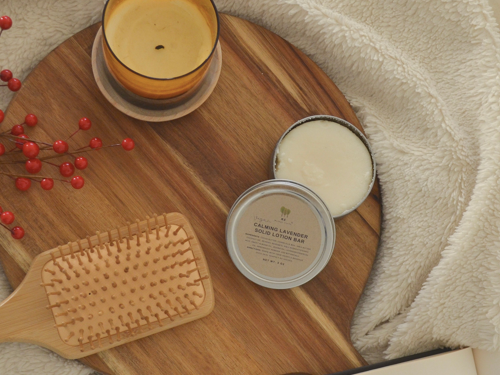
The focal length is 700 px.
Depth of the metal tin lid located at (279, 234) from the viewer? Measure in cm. about 51.4 centimetres
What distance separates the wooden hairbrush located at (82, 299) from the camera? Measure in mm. about 479 millimetres
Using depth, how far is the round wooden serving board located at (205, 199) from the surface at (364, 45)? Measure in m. about 0.169 metres
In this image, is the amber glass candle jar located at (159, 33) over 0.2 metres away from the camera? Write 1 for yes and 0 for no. 1
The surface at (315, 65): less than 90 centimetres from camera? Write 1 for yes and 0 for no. 1
